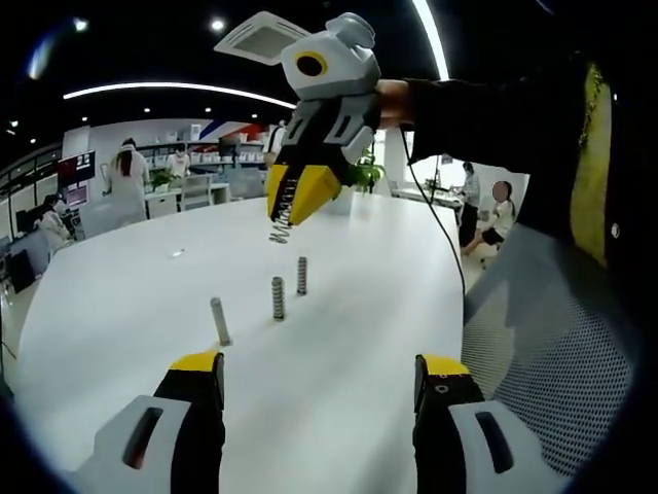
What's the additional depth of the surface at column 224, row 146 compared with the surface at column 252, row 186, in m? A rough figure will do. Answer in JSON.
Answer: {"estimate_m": 0.5}
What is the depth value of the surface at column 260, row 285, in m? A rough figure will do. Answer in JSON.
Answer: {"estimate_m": 0.3}
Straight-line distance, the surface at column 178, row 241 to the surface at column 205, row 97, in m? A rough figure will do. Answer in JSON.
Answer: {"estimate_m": 5.3}
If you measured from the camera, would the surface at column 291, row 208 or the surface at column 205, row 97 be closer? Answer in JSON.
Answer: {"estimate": "surface at column 291, row 208"}
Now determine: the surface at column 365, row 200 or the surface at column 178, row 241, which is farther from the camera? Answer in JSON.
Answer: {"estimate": "surface at column 365, row 200"}
